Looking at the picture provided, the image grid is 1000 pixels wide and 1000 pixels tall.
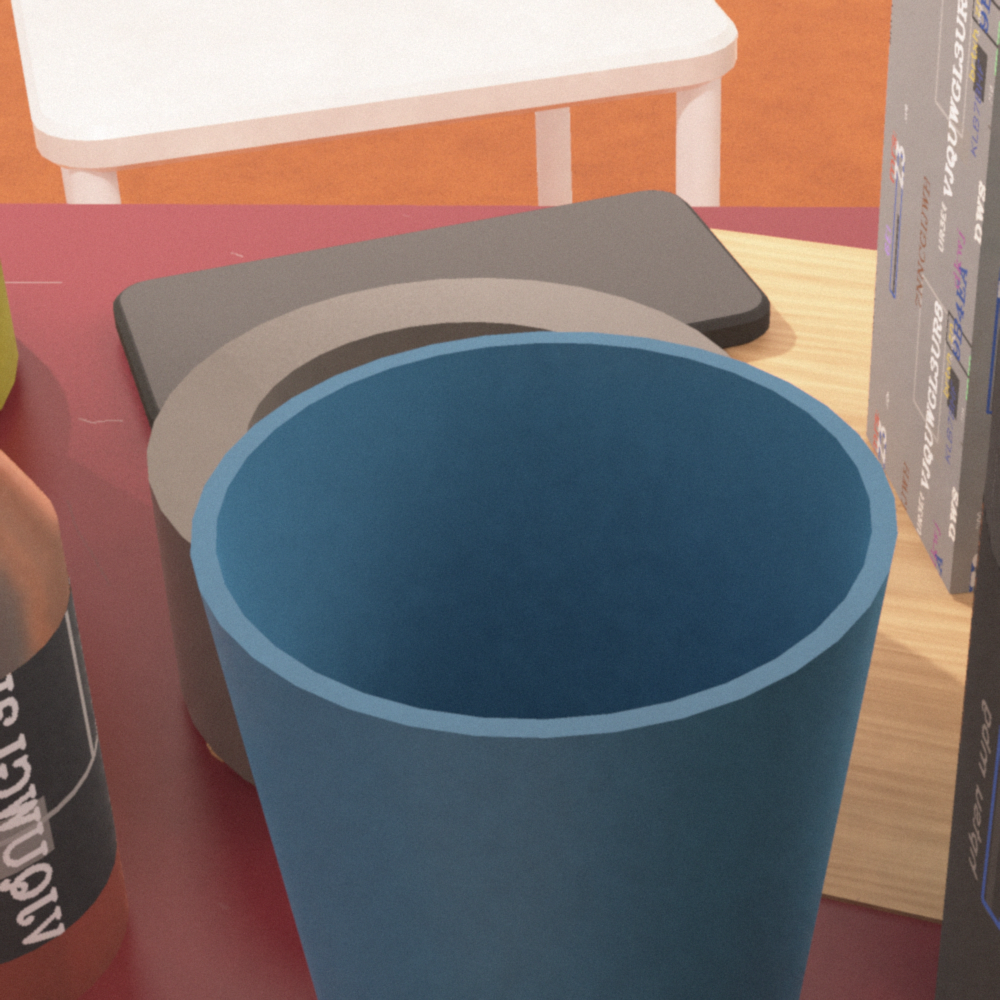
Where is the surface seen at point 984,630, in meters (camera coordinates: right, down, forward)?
(0.042, 0.011, 0.197)

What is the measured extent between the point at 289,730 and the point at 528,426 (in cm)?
7.2

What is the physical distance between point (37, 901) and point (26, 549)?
0.059 metres

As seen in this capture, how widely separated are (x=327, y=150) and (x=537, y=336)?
2.078m

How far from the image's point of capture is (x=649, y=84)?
1.396 metres

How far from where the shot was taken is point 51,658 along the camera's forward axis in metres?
0.335

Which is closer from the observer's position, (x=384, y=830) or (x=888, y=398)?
(x=384, y=830)

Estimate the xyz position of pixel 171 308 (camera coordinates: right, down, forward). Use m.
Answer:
(-0.077, -0.045, 0.531)

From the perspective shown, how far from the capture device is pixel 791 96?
2.412 meters

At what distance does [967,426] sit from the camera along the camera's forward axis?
0.419 metres

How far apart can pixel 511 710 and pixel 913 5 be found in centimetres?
16.8

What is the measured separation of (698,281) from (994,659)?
343 mm

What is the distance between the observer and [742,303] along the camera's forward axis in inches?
20.57

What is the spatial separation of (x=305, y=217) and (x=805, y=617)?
12.41 inches

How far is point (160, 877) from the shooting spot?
0.387 m

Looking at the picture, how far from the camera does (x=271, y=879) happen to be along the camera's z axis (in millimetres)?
386

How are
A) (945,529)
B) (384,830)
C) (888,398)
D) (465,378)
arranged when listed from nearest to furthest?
1. (384,830)
2. (465,378)
3. (945,529)
4. (888,398)

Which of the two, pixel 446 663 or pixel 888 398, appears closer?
pixel 446 663

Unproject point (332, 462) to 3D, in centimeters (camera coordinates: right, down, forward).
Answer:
(-2.2, -0.5, 30.1)

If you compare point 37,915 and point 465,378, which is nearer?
point 465,378

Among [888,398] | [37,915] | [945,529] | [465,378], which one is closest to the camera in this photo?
[465,378]

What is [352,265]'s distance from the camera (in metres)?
0.545

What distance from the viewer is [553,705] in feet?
1.092
